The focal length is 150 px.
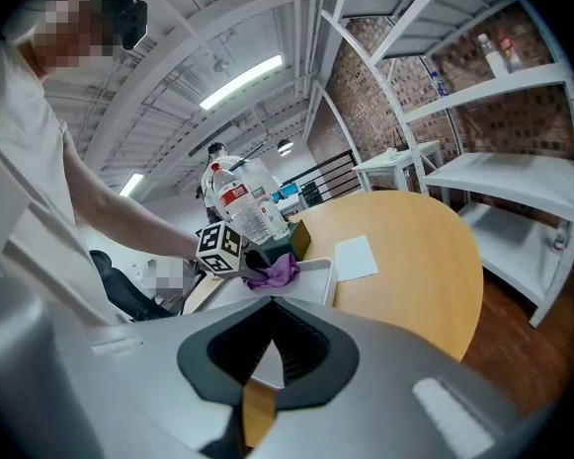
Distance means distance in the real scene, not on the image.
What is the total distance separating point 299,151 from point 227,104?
2.99m

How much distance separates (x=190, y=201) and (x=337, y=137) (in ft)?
16.23

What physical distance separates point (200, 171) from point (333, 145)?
13.379 feet

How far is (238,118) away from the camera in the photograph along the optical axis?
9.409ft

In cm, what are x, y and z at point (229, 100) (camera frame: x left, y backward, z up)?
(107.6, -221.0, 252.7)

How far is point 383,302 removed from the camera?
7.95 inches

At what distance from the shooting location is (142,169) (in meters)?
2.44

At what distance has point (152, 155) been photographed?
2305 millimetres

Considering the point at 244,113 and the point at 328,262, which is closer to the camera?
the point at 328,262

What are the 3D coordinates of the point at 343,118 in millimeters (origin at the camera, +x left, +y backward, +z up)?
(-1174, -2517, 2216)

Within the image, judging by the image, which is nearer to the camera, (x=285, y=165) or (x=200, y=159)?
(x=200, y=159)

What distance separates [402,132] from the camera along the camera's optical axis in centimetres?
136.6

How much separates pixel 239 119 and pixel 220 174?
11.644 feet

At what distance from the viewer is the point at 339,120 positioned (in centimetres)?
256.0

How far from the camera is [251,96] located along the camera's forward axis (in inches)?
88.39

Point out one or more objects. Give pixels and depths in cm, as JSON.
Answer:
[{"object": "tray", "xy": [318, 274], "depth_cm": 32.0}, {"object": "cloth", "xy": [276, 271], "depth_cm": 35.7}]

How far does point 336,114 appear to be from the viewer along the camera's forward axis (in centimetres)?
250.9

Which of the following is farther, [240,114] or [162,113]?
[240,114]
